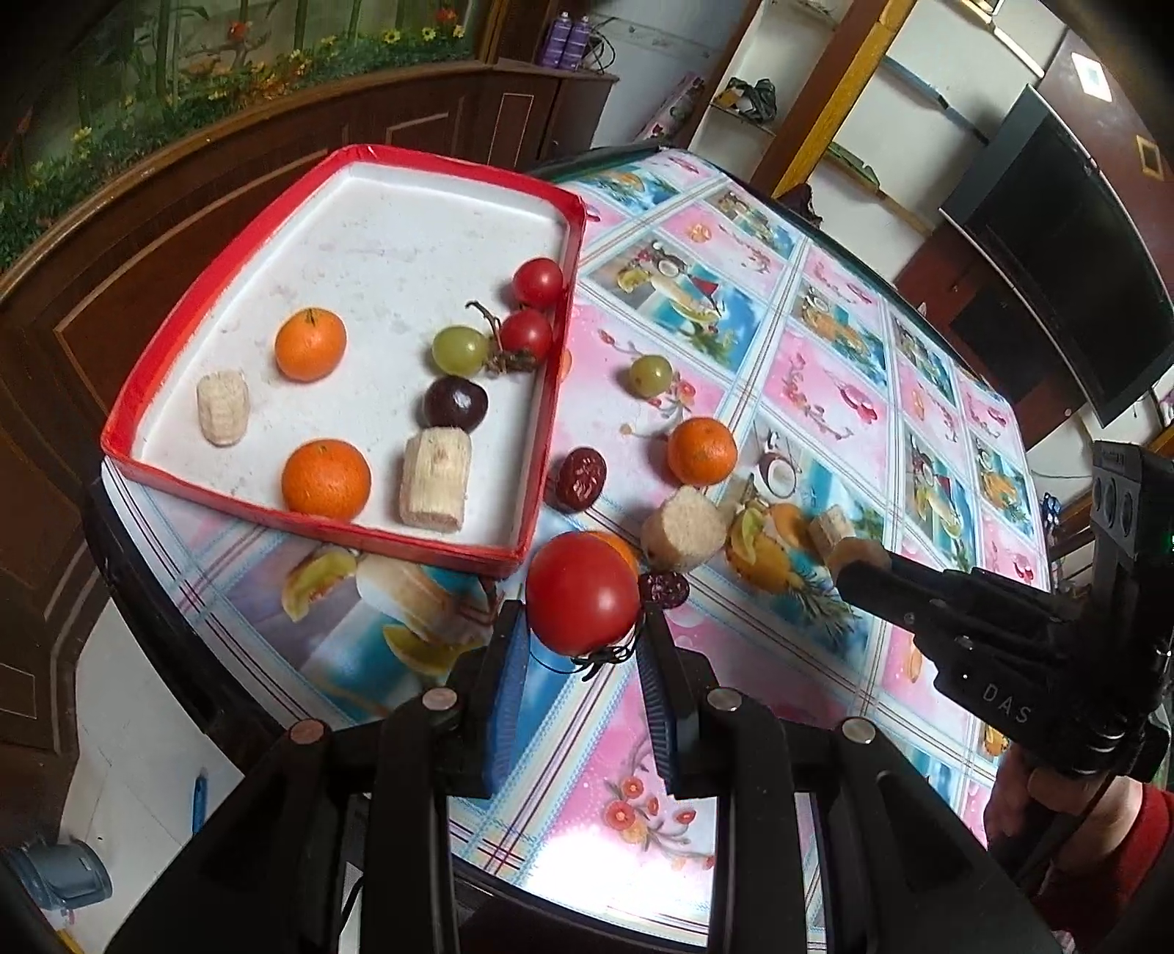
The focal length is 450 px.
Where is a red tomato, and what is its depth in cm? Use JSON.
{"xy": [580, 588], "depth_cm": 10.6}
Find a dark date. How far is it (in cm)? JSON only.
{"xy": [585, 472], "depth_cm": 19.4}
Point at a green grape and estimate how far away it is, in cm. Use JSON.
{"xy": [458, 349], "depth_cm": 19.4}
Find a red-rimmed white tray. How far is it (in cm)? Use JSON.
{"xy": [385, 236], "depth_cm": 23.9}
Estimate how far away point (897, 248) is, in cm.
112.0
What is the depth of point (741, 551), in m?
0.217
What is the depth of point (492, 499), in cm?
18.8
